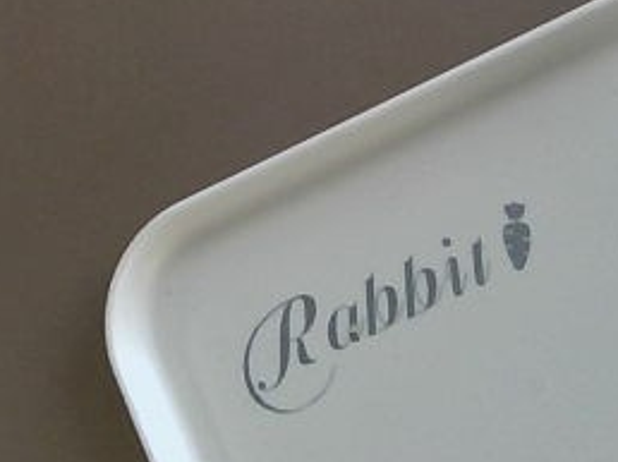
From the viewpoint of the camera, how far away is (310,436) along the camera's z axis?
30.5 cm

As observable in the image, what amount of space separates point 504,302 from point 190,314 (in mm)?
85

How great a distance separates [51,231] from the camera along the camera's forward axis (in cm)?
32.1

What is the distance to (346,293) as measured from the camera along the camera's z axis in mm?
304

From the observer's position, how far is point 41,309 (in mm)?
321

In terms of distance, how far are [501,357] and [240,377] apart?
7.0cm

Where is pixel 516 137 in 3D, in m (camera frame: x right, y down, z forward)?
(0.055, -0.025, 0.297)

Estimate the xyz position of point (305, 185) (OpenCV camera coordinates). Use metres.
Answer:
(-0.001, -0.013, 0.305)

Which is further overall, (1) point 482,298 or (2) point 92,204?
(2) point 92,204

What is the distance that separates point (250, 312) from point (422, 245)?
5.1cm

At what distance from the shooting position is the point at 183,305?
1.021 feet

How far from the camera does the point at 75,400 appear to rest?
319 mm

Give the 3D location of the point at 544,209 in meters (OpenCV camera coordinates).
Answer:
(0.062, -0.006, 0.295)

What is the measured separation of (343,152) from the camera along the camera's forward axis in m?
0.301

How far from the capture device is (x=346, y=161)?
30.3 cm

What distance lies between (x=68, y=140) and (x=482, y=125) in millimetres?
119

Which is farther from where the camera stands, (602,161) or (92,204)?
(92,204)

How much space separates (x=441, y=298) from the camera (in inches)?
11.79

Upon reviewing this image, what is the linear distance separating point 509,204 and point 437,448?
66 mm

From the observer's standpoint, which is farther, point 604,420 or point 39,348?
point 39,348

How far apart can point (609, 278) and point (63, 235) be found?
151mm
